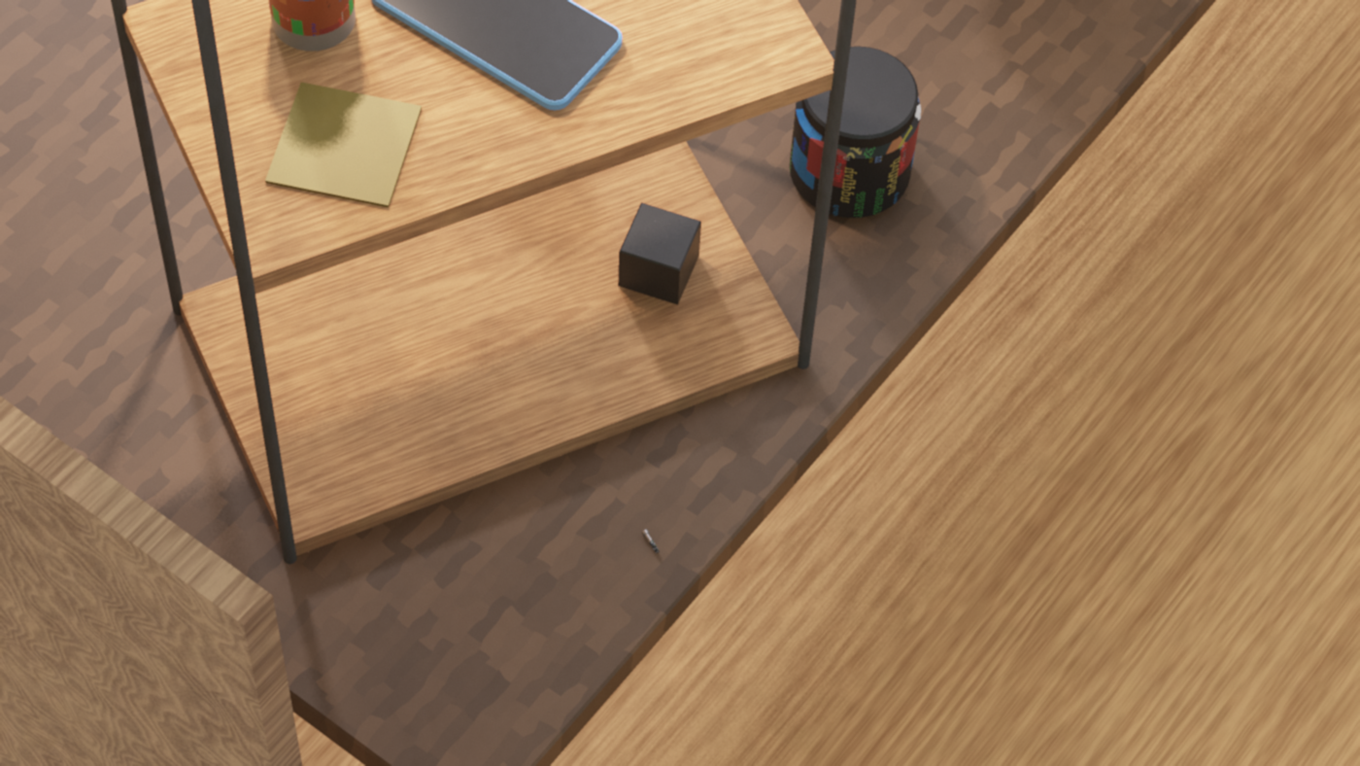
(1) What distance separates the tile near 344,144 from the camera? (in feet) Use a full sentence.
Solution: The distance between the lens and the tile near 344,144 is 5.9 ft.
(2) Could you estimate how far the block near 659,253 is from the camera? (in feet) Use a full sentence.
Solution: The camera sees the block near 659,253 at a depth of 6.9 ft.
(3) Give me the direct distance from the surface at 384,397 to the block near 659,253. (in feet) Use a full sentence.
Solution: Going straight from the surface at 384,397 to the block near 659,253 covers 0.7 ft.
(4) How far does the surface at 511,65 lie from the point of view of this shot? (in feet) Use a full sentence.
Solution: The estimated depth of the surface at 511,65 from the camera is 6.0 ft.
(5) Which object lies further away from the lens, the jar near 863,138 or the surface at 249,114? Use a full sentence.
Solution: In terms of distance to the camera, between the jar near 863,138 and the surface at 249,114 the larger belongs to the jar near 863,138.
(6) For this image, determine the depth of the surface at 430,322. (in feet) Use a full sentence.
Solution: The surface at 430,322 appears at a camera distance of 6.9 ft.
